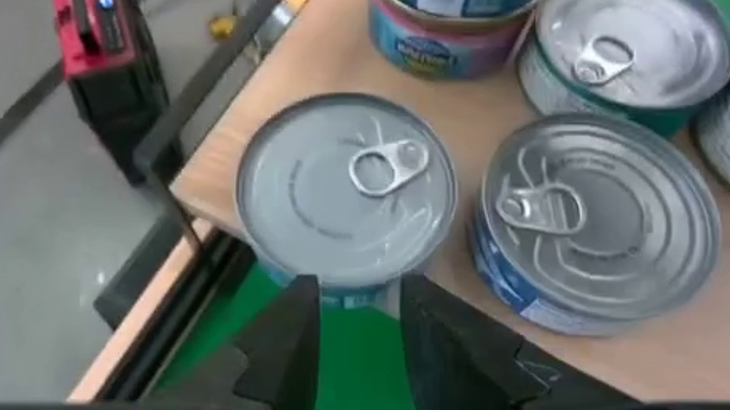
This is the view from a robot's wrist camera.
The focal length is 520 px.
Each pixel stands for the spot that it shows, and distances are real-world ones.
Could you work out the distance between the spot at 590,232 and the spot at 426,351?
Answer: 129 mm
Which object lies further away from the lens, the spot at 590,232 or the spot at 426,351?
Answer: the spot at 590,232
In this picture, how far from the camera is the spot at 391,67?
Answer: 265 mm
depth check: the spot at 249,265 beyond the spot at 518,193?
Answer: yes
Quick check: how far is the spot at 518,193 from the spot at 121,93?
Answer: 989 mm
